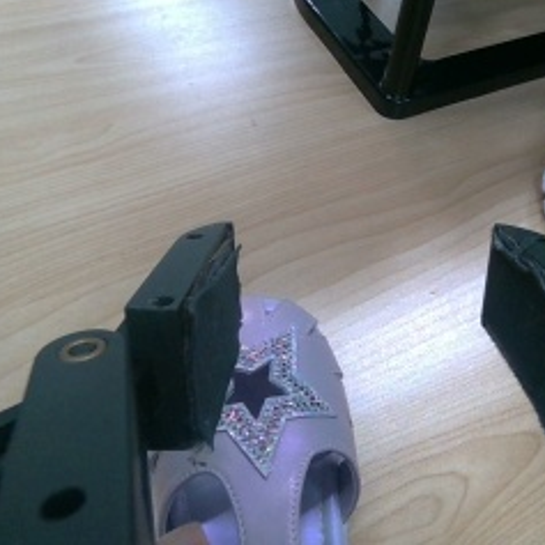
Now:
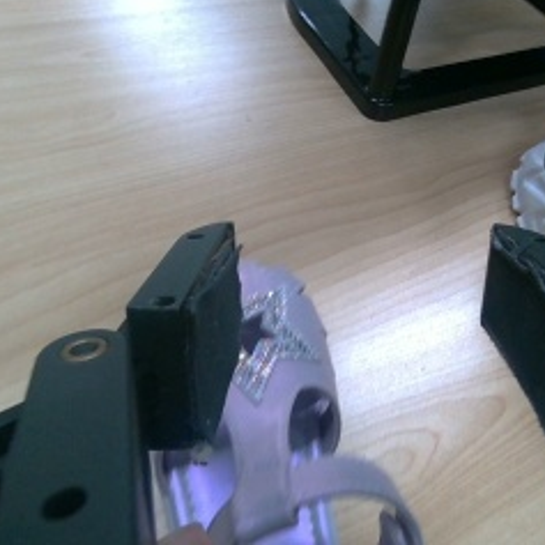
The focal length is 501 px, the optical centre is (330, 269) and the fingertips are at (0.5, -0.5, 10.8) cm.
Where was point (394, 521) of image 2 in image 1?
out of view
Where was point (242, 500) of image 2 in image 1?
out of view
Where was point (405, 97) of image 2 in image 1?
[424, 91]
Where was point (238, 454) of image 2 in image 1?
[245, 537]
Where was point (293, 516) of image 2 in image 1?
out of view
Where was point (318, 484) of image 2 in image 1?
out of view
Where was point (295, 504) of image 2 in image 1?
out of view
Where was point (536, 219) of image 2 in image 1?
out of view
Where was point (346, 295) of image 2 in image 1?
[363, 321]
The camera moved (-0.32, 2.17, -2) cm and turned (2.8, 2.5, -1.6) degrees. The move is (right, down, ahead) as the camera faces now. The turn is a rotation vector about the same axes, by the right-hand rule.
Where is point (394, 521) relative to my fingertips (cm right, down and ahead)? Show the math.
Match in image 1: out of view, so can't triangulate
Depth ≈ 15.7 cm
Right of the camera = (x - centre x) · depth / focal length = (394 - 330) · 15.7 / 501 = 2.0 cm
Down from the camera = (y - centre y) · depth / focal length = (521 - 269) · 15.7 / 501 = 7.9 cm
From the fingertips = (right, down, depth) - fingertips = (2.0, 7.9, 15.7) - (0.5, -0.5, 10.8) = (1.5, 8.4, 4.9) cm
Between the fingers? no
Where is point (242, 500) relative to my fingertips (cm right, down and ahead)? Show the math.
Match in image 1: out of view, so can't triangulate
Depth ≈ 12.6 cm
Right of the camera = (x - centre x) · depth / focal length = (242 - 330) · 12.6 / 501 = -2.2 cm
Down from the camera = (y - centre y) · depth / focal length = (500 - 269) · 12.6 / 501 = 5.8 cm
From the fingertips = (right, down, depth) - fingertips = (-2.2, 5.8, 12.6) - (0.5, -0.5, 10.8) = (-2.7, 6.3, 1.8) cm
Between the fingers? no
